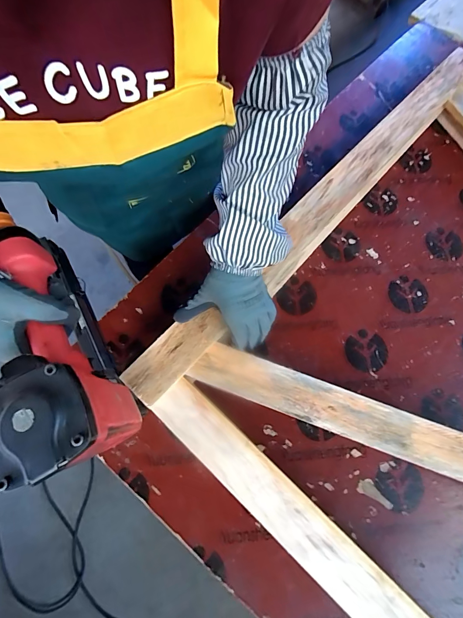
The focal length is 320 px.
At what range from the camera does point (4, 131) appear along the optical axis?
0.693ft

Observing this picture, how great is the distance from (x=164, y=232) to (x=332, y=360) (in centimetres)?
44.5

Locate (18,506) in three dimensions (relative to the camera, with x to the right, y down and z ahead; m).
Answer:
(-0.697, 0.649, 1.061)

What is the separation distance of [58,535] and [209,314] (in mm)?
1046

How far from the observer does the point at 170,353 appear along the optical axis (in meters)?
0.451

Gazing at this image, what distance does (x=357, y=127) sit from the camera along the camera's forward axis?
66.4cm

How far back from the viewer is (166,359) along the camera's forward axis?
448 millimetres

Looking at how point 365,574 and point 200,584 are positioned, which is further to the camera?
point 200,584

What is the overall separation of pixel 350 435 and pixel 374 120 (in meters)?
0.647

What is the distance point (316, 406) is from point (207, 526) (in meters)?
0.224

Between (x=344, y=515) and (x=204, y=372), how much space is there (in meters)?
0.279

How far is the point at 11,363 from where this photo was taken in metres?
0.261

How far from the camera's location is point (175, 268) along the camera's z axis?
0.555 meters

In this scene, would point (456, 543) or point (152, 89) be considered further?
point (456, 543)

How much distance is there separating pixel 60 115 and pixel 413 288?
1.832 ft

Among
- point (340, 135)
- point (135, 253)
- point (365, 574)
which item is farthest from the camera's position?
point (135, 253)

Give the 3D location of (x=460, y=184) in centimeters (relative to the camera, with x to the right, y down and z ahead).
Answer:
(47.0, -25.6, 63.3)

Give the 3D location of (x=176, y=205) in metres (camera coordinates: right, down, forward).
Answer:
(-0.113, -0.213, 0.649)

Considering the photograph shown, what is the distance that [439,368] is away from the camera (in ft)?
1.649

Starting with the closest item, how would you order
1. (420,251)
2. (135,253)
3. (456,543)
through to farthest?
(456,543) → (420,251) → (135,253)

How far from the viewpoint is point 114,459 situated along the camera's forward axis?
465 millimetres

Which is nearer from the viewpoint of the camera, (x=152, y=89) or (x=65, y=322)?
(x=152, y=89)

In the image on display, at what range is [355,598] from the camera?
37.7 centimetres
